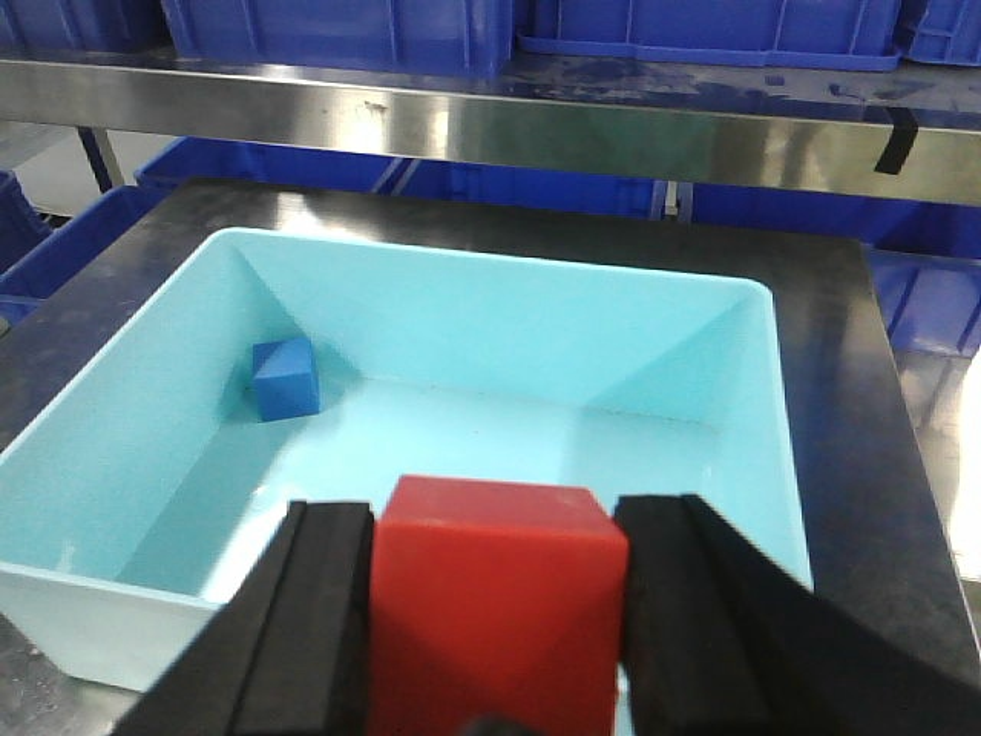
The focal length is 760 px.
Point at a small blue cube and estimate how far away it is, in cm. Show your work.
Pixel: (287, 379)
Edges: (279, 341), (290, 417)
Apparent span = sqrt((290 - 279)^2 + (417 - 341)^2) = 77 px
Real span ≈ 4.7 cm
Depth = focal length * real span / apparent span = 760 * 4.7 / 77 = 46.4 cm
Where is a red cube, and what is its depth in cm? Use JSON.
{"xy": [498, 600], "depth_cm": 9.8}
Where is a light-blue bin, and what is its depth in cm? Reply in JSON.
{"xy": [140, 385], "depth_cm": 38.4}
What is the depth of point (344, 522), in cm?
10.1
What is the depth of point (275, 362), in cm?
45.2
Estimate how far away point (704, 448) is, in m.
0.44
